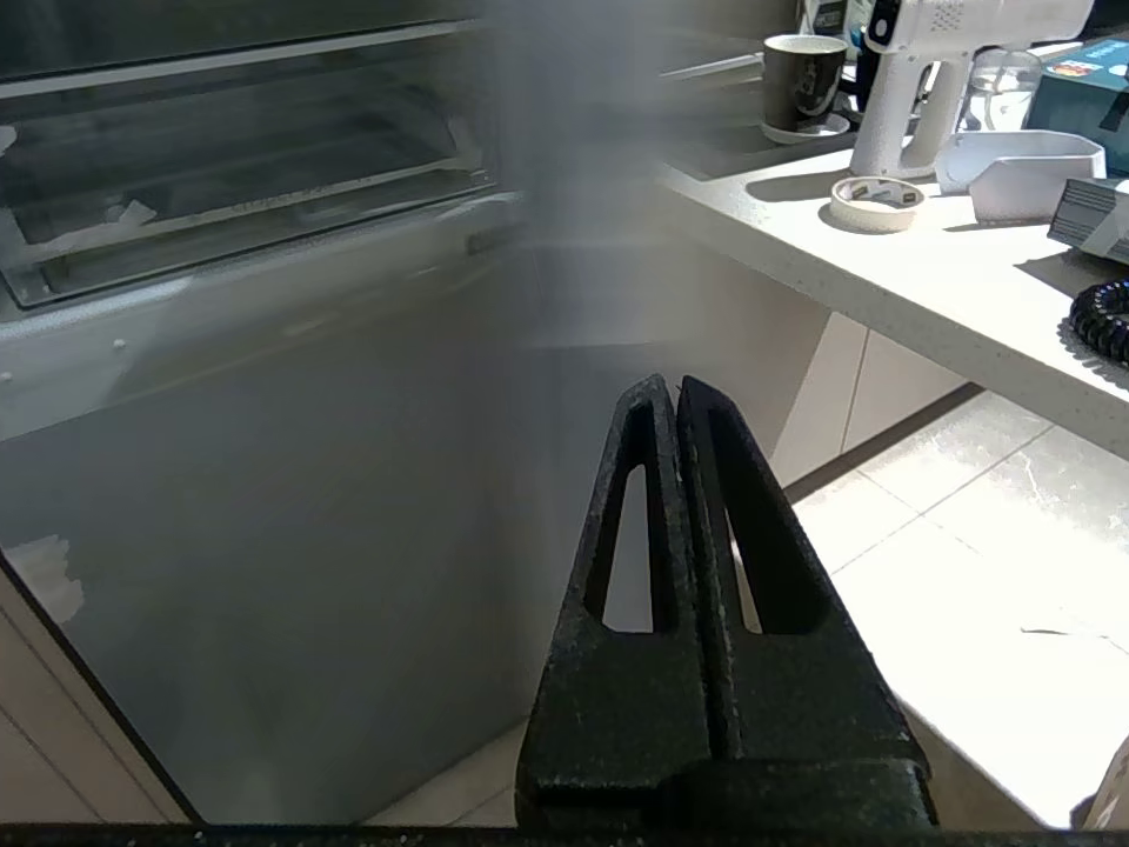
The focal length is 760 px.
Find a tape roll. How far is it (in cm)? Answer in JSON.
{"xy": [876, 202], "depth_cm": 68.3}
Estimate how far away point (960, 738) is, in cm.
115.8
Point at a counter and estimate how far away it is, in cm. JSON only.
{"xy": [912, 284], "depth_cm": 56.7}
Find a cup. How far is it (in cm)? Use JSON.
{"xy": [806, 79], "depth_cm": 76.7}
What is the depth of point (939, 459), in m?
1.601
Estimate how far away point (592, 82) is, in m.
0.668
